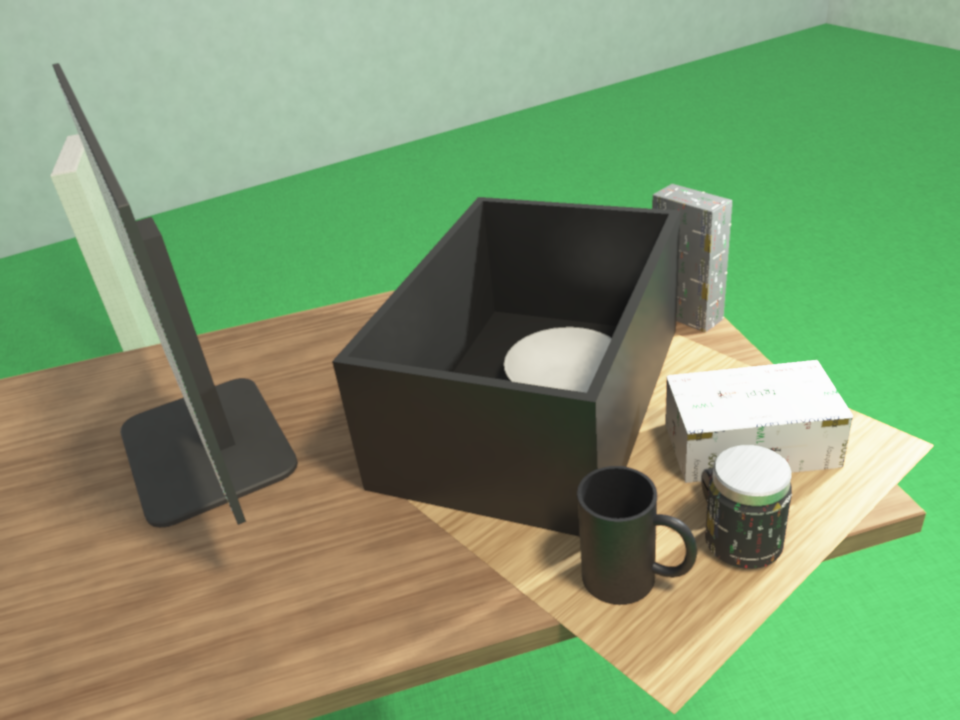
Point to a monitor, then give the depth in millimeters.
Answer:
(169, 427), 1011 millimeters

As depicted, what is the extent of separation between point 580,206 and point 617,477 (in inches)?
16.18

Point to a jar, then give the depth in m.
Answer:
(748,506), 0.715 m

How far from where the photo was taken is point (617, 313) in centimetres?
109.3

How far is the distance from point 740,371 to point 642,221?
22.7 centimetres

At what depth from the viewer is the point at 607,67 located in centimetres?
417.1

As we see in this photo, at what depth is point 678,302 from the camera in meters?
1.086

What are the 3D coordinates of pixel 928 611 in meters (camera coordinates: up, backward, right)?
(-0.460, -1.527, 0.819)

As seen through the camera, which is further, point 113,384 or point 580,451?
point 113,384

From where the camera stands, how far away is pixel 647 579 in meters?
0.735

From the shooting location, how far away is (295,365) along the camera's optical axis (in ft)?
3.651

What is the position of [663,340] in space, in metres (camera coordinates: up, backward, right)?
(0.023, -1.002, 0.220)

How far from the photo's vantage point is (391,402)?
0.803 metres

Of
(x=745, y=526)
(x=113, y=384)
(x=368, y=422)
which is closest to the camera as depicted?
(x=745, y=526)

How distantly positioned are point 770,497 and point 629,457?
206 mm

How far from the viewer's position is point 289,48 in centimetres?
339.5

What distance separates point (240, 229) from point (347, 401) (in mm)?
2591

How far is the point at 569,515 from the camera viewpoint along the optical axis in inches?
31.52

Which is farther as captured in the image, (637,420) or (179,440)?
(179,440)
